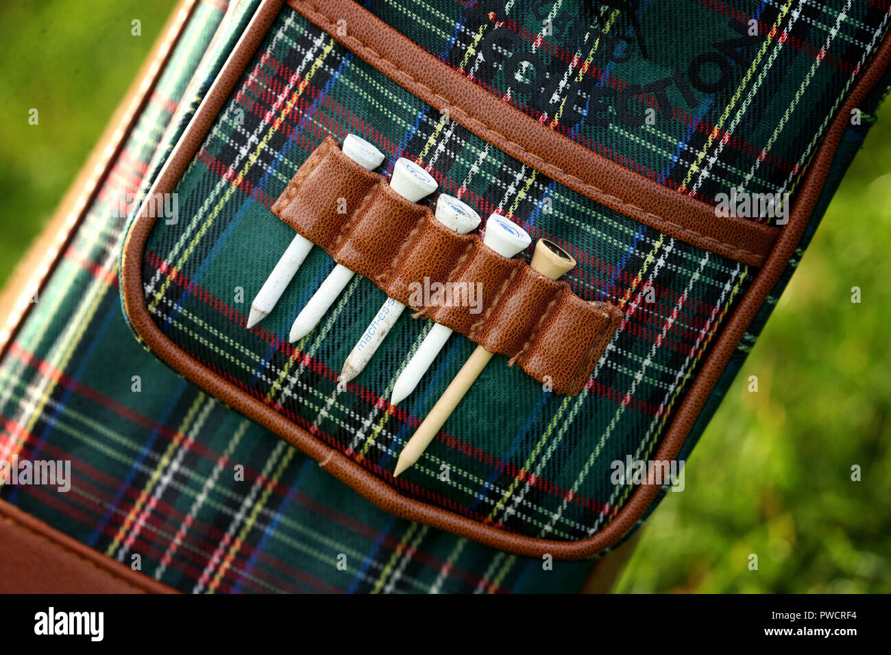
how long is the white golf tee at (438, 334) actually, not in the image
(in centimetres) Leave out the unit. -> 6.6
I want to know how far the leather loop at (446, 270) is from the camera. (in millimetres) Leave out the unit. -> 300
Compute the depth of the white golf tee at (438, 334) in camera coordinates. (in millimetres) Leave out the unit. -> 302
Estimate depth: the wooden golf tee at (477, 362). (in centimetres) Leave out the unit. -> 30.3
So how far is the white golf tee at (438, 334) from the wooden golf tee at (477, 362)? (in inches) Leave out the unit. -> 0.6
